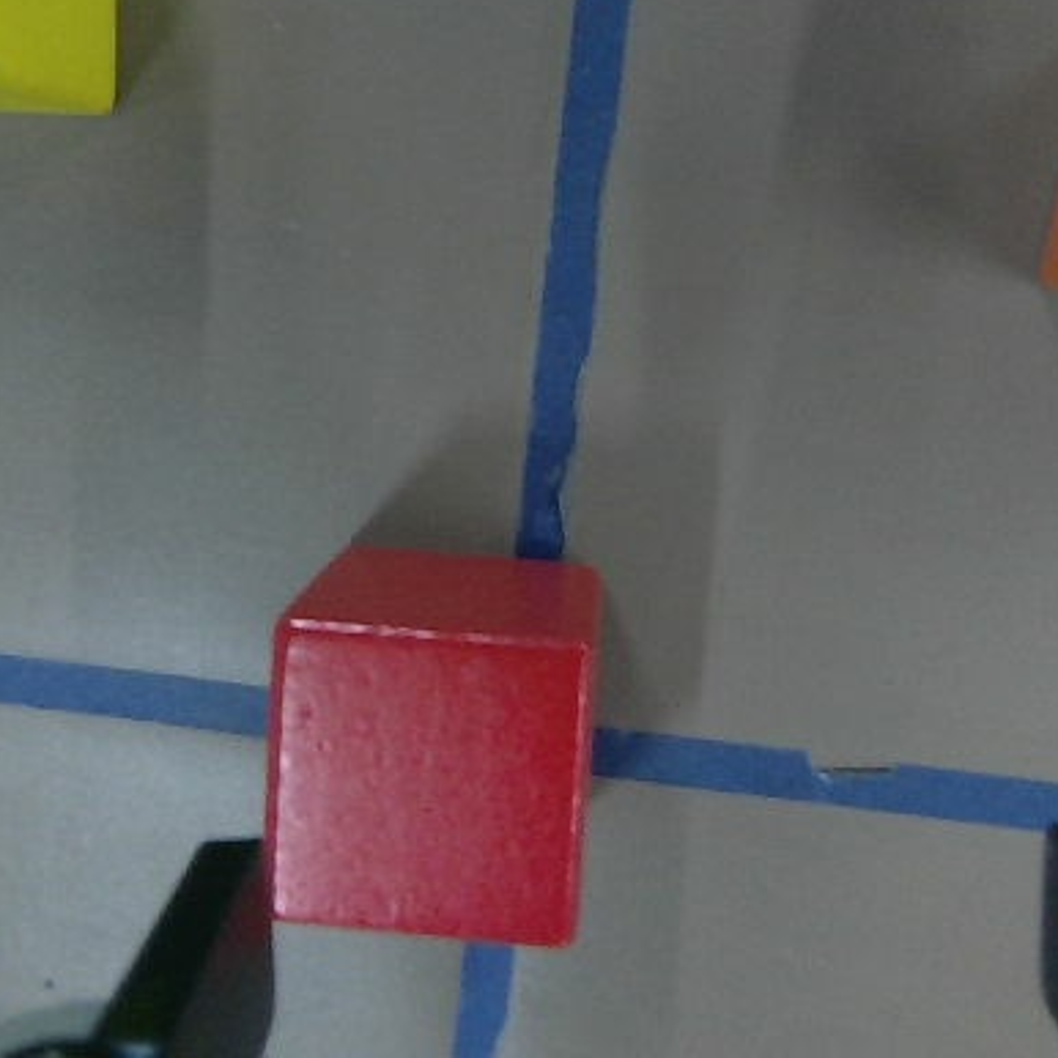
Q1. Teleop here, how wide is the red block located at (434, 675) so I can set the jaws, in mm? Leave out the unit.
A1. 48

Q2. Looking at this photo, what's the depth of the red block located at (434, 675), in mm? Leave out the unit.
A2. 193

